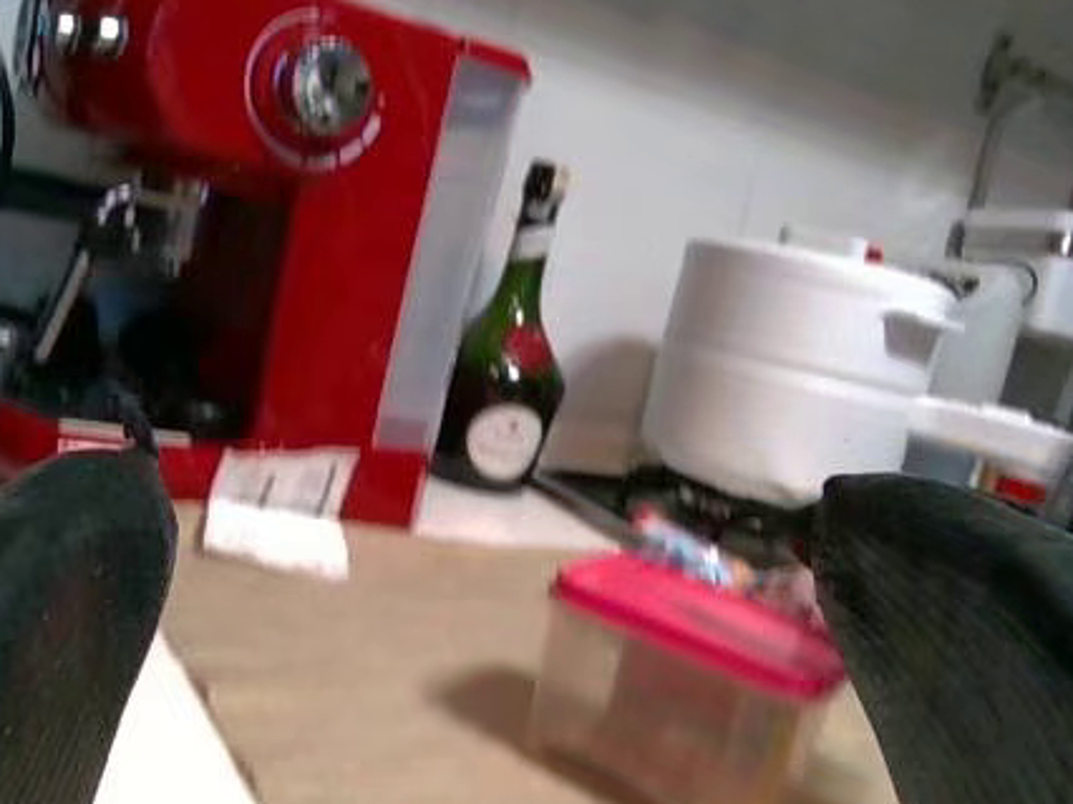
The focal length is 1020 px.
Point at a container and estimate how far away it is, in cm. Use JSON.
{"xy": [691, 664], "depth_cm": 31.0}
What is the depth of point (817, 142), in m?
0.945
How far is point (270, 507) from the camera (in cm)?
51.8
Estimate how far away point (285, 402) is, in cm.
52.7
